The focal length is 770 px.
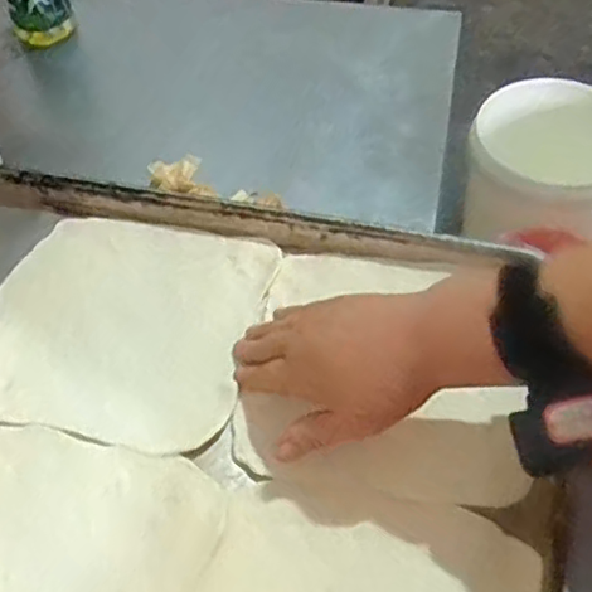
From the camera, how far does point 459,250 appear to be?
1.834 feet

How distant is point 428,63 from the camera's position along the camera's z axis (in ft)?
2.819

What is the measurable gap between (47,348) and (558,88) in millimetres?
1284

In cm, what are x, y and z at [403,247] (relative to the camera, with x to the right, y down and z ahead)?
(7.9, -3.6, 56.5)

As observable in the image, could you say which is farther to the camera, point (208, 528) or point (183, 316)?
point (183, 316)

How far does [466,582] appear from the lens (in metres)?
0.426

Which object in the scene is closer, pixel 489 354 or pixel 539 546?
pixel 489 354

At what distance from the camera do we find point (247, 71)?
0.844 metres

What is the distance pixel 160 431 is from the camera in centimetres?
49.2

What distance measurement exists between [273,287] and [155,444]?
145 millimetres

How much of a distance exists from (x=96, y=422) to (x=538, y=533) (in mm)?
279

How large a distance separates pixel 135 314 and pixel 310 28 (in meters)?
0.465

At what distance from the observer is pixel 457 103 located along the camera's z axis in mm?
2344

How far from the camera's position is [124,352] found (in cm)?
53.4

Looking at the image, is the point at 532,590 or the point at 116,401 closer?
the point at 532,590

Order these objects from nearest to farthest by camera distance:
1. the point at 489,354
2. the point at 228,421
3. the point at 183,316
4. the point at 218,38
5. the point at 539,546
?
the point at 489,354
the point at 539,546
the point at 228,421
the point at 183,316
the point at 218,38

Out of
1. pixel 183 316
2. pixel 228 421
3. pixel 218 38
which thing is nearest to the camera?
pixel 228 421

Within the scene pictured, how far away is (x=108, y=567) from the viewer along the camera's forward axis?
0.443m

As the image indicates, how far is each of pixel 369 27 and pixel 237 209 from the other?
0.406 meters

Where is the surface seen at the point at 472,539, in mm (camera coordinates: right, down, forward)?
(102, 140, 442)

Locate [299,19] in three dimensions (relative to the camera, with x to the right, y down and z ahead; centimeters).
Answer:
(0.4, -31.8, 88.0)

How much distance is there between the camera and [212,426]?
0.495 meters

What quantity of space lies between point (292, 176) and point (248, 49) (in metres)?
0.188
